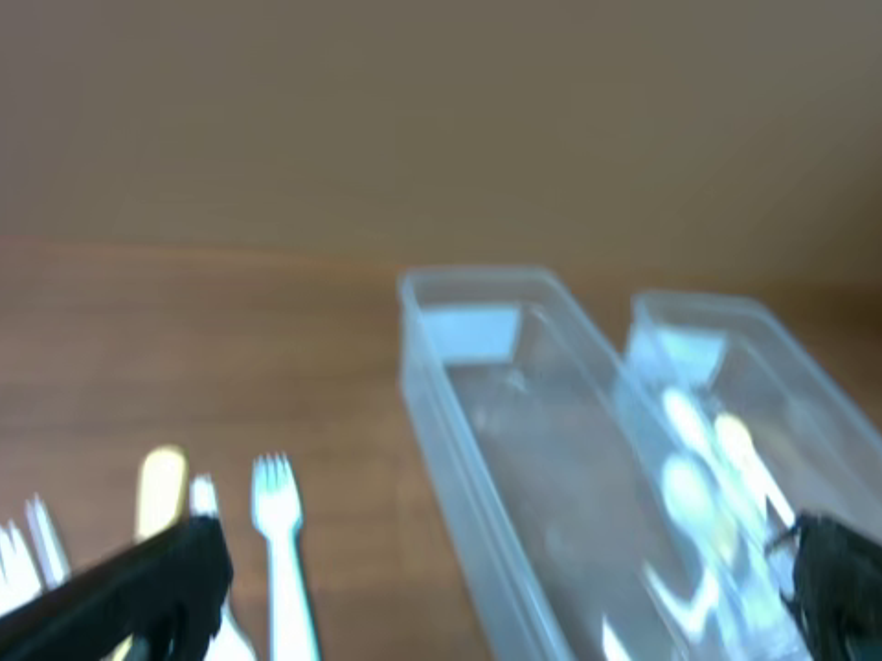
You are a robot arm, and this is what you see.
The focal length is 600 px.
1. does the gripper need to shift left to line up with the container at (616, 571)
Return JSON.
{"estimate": false}
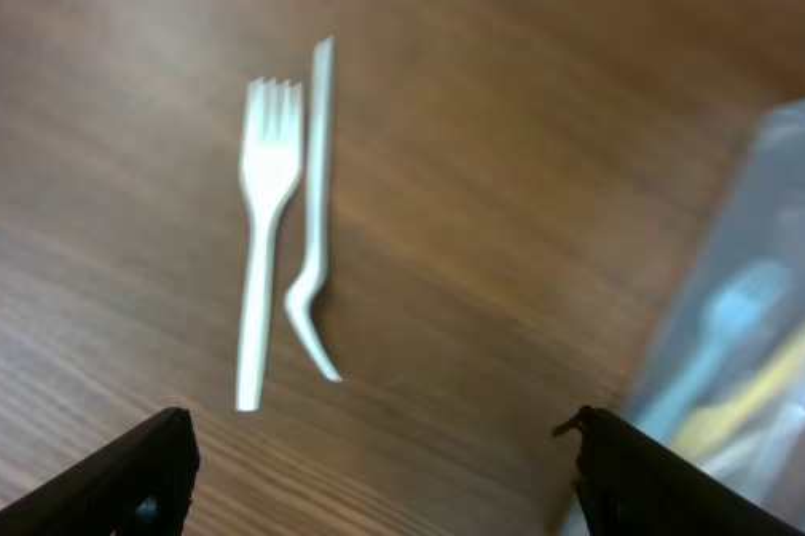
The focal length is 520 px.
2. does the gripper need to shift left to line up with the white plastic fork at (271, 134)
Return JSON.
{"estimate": true}
